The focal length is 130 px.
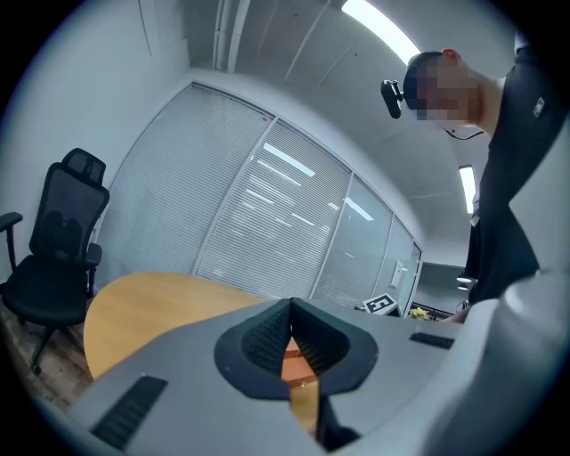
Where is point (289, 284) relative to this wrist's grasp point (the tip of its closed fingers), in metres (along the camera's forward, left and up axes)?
(1.097, -0.012, -0.479)

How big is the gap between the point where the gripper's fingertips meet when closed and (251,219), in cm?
103.9

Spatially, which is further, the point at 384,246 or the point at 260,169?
the point at 384,246

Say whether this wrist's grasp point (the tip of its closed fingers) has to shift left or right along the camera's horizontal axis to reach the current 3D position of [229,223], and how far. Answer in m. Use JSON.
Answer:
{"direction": "left", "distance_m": 0.473}

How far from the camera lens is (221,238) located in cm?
100.8

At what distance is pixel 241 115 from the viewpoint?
3.481 feet

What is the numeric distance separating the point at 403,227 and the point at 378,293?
1283mm

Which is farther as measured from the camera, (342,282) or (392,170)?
(392,170)

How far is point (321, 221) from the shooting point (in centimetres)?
134.3

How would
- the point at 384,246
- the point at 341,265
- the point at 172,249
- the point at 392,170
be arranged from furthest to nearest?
the point at 392,170
the point at 384,246
the point at 341,265
the point at 172,249

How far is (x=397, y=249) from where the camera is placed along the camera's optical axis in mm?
1943

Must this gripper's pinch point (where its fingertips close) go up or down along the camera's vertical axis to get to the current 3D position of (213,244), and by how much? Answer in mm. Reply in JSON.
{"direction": "down", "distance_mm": 76}

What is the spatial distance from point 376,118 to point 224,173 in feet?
7.408

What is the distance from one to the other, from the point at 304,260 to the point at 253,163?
3.328 ft

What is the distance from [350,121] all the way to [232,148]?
1789 millimetres

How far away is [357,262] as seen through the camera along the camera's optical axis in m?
1.538

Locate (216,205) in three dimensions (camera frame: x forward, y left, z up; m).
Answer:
(1.005, 0.566, 0.186)

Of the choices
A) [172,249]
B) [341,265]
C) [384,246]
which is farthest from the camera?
[384,246]

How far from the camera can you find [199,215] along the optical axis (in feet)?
3.140

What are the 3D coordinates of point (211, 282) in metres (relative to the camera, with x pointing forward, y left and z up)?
(0.856, 0.544, -0.395)

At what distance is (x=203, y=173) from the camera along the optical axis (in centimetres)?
96.3

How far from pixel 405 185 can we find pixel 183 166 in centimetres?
350.6

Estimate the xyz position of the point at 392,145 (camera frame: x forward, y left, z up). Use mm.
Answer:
(1761, -1839, 1446)

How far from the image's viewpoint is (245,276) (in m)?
1.071

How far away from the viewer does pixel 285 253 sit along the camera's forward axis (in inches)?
47.22

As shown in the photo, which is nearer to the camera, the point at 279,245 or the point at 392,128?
the point at 279,245

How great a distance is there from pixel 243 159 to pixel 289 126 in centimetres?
64.1
